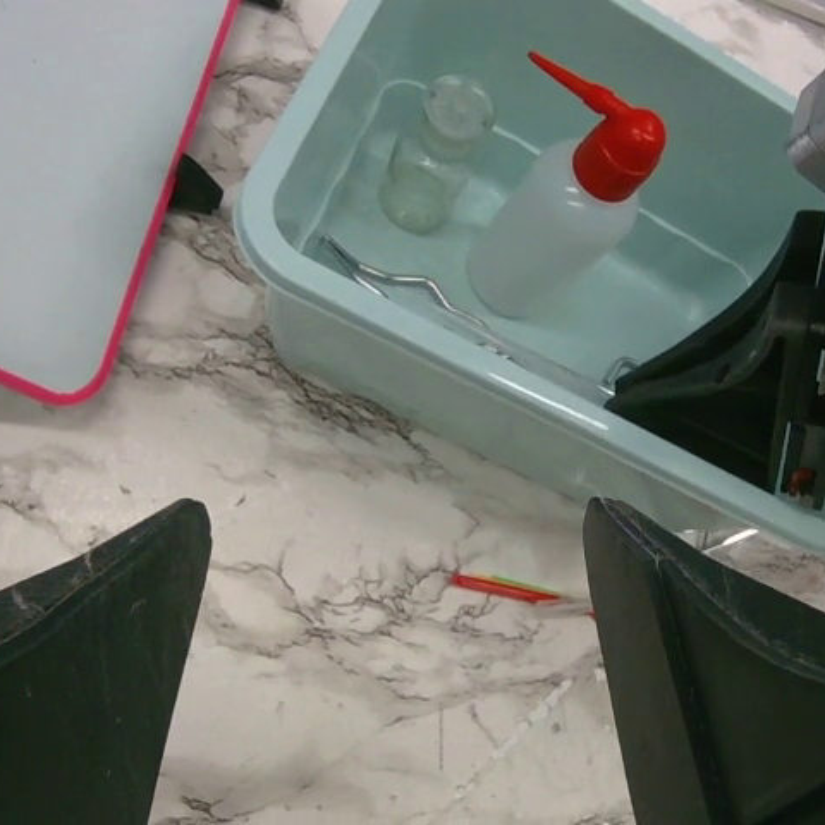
**Splitting the photo down the middle, which half would be safe to throw away if the lid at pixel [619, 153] is needed, right or left?**
left

**If one arm comes in from the left edge of the photo and another from the right, which arm is nearer to the lid, right or left?**
right

